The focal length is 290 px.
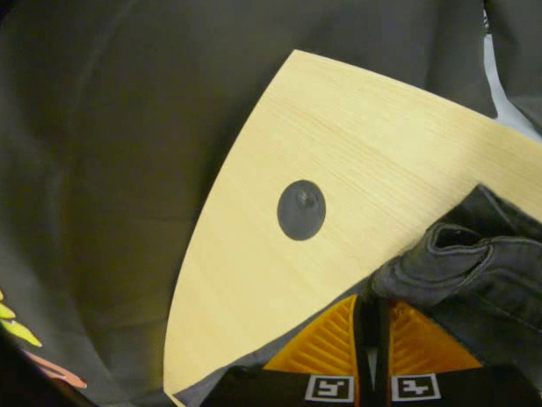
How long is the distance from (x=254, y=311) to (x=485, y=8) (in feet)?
2.333

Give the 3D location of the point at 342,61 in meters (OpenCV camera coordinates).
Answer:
(0.073, -0.192, 0.289)

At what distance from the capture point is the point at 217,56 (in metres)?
0.249

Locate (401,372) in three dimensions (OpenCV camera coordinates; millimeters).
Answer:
(37, 66, 72)

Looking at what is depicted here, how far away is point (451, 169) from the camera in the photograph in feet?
0.491

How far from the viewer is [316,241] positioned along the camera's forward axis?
8.91 inches

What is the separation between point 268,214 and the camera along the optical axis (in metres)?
0.274

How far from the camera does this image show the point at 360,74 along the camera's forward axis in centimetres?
20.9

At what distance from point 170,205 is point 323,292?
0.233 meters

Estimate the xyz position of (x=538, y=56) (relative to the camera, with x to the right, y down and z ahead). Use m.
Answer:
(0.558, -0.380, 0.326)

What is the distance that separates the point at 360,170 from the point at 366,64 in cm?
19.9

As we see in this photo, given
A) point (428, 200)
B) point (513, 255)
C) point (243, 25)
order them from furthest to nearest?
point (243, 25), point (428, 200), point (513, 255)

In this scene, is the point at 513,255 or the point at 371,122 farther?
the point at 371,122

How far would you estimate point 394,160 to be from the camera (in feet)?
0.593

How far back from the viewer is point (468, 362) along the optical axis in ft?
0.214

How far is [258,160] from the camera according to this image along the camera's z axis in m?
0.293

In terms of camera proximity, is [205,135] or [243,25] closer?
[243,25]

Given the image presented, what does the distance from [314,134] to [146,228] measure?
0.256m

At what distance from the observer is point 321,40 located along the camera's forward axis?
26.4 centimetres

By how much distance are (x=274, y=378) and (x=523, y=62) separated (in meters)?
0.755

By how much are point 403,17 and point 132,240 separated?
46.9cm

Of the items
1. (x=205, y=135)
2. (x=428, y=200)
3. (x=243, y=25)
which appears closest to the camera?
(x=428, y=200)

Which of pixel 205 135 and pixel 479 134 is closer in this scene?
pixel 479 134
